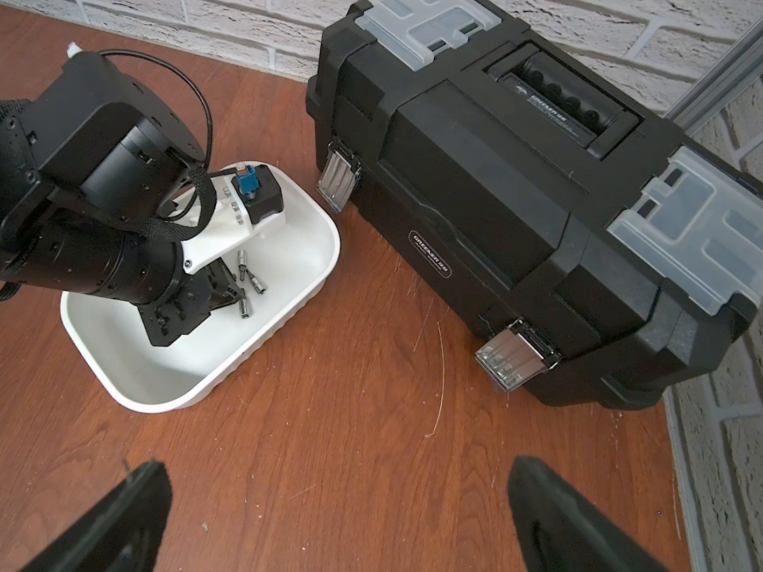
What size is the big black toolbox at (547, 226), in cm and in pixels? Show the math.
Real span ≈ 36.8 cm
Edges: (318, 69), (726, 349)
Apparent span = √((726 - 318)² + (349 - 69)²) = 495 px
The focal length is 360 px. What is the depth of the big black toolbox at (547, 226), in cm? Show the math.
Distance from the camera = focal length · real span / apparent span = 360 · 36.8 / 495 = 26.8 cm
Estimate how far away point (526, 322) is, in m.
0.31
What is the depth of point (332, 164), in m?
0.41
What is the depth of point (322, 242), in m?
0.40
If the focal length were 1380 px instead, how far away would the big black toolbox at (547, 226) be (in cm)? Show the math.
Distance from the camera = focal length · real span / apparent span = 1380 · 36.8 / 495 = 102.6 cm
